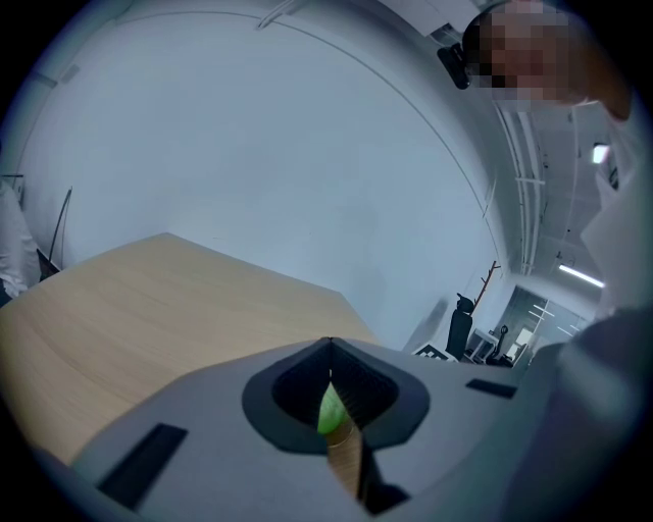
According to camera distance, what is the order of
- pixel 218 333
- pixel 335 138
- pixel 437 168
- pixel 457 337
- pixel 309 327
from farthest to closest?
pixel 457 337 > pixel 437 168 > pixel 335 138 > pixel 309 327 > pixel 218 333

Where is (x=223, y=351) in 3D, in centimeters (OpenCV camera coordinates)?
(-20.1, 17.7, 24.3)

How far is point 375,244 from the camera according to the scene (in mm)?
891

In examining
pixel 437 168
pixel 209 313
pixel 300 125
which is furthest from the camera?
pixel 437 168

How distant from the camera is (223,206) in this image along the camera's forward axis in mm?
590

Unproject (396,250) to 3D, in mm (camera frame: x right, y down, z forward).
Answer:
(453, -72, 954)

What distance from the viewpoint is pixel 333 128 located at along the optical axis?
626 mm

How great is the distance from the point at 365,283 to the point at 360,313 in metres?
0.226

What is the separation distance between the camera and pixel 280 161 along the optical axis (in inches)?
23.97

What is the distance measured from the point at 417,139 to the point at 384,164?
1.247 ft

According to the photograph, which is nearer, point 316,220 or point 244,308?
point 244,308

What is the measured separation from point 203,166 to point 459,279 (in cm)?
227.3

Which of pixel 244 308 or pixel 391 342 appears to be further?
pixel 391 342

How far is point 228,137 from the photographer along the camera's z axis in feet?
1.639

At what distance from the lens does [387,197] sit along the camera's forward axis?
32.43 inches

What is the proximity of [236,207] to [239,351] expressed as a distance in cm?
59.4

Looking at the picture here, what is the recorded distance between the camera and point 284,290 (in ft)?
1.997

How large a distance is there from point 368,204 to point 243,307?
763mm

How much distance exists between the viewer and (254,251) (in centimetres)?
69.2

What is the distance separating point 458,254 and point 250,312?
1741 millimetres

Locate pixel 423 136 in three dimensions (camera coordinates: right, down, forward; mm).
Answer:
(665, -861, 779)

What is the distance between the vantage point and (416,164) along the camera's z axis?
0.822m
